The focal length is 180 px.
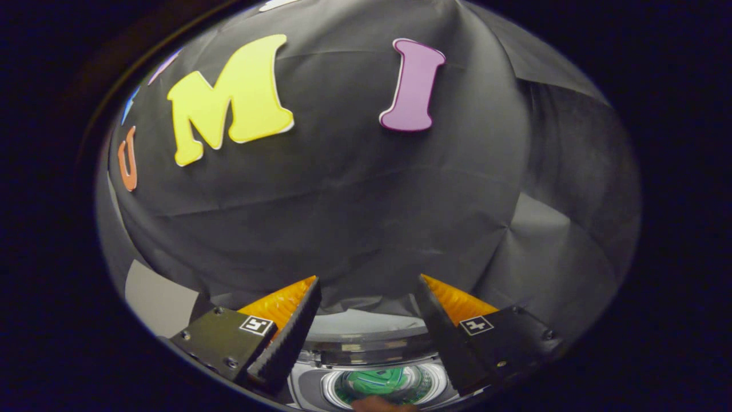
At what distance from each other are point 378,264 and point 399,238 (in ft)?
0.521

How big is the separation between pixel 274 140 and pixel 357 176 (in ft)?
0.706

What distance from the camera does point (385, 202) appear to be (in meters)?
0.494

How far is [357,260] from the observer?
625mm

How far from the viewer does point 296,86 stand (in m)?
0.261

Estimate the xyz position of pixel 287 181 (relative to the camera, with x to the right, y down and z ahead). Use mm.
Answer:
(-193, -73, 389)

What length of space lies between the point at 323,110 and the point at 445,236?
52.2 centimetres

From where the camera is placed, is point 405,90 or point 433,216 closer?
point 405,90

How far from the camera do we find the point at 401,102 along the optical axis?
0.324m

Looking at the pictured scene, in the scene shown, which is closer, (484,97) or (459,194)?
(484,97)

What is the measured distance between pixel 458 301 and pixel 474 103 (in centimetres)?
46.3

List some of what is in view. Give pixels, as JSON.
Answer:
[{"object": "pale panel", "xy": [157, 300]}, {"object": "drum", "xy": [343, 392]}, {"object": "washing machine", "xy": [366, 343]}, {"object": "clothes", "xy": [380, 380]}]

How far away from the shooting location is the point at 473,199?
45.0cm

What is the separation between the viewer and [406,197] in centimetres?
49.5

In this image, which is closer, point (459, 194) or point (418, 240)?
point (459, 194)

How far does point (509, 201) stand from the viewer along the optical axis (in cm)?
40.2

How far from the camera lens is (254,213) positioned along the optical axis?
0.420 m

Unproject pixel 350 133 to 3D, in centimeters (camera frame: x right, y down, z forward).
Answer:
(-4.4, -18.2, 35.4)
